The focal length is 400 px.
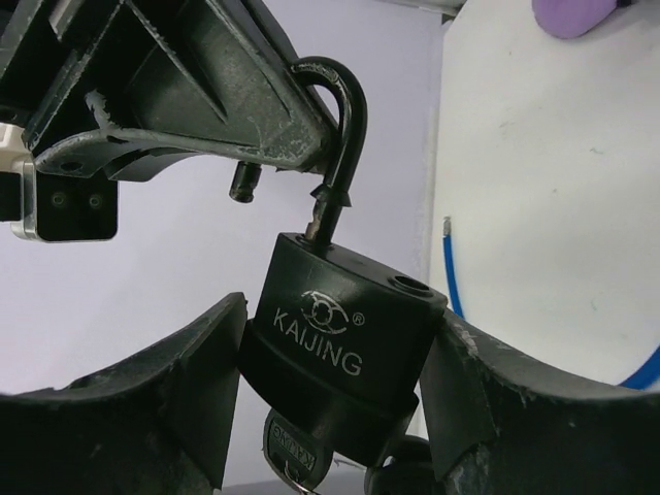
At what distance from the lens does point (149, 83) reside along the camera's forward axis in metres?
0.143

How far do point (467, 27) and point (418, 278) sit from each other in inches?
17.10

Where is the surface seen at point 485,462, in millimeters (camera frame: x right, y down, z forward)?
(29, 42, 78)

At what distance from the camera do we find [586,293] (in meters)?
0.347

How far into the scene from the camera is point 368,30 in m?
0.762

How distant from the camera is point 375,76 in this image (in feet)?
2.478

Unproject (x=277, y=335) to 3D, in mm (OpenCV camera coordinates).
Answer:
(-17, 26, 117)

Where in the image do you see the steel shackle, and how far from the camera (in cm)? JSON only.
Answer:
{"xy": [351, 103], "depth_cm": 11.7}

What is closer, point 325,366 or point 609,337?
point 325,366

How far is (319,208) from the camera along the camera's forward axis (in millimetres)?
122

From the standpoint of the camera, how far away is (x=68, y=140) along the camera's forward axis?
0.144m

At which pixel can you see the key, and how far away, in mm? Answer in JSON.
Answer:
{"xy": [294, 449], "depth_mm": 121}

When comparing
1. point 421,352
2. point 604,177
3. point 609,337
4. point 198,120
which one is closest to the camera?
point 421,352

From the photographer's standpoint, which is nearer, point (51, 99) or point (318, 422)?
point (318, 422)

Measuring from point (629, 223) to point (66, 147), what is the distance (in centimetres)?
36.6

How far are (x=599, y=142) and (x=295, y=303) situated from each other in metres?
0.353

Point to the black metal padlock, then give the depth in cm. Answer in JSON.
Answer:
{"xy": [345, 345], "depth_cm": 10.8}

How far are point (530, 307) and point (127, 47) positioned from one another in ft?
1.381

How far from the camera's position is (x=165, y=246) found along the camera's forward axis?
671 millimetres

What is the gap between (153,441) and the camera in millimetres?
71
